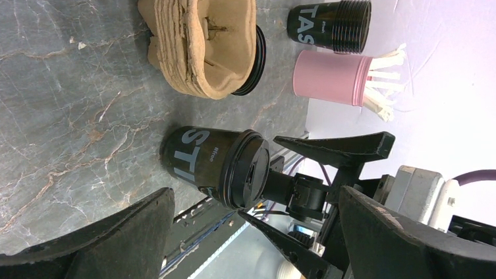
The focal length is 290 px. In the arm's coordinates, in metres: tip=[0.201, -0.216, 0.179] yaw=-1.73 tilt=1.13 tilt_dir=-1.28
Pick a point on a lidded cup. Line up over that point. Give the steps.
Lidded cup: pixel (212, 164)
Going straight down, the gripper lands at: (60, 132)
Offset right in the image ≈ 0.088 m
Offset up in the image ≈ -0.053 m
Image right, in the arm's axes = (cos(yaw), sin(yaw)) = (cos(-1.73), sin(-1.73)) = (-0.159, -0.987)
Image up, in the arm's axes = (-sin(yaw), cos(yaw)) = (0.987, -0.159)
Move = offset right · image right + offset up · image up = 0.088 · (-0.159, -0.987) + (-0.053) · (0.987, -0.159) = (-0.066, -0.078) m
Target = tip + move = (0.201, -0.216) + (-0.066, -0.078) = (0.135, -0.294) m
Distance to move = √((-0.066)² + (-0.078)²) = 0.102 m
Lined up before moving (within 0.02 m)? 0.102 ≥ 0.02, so no
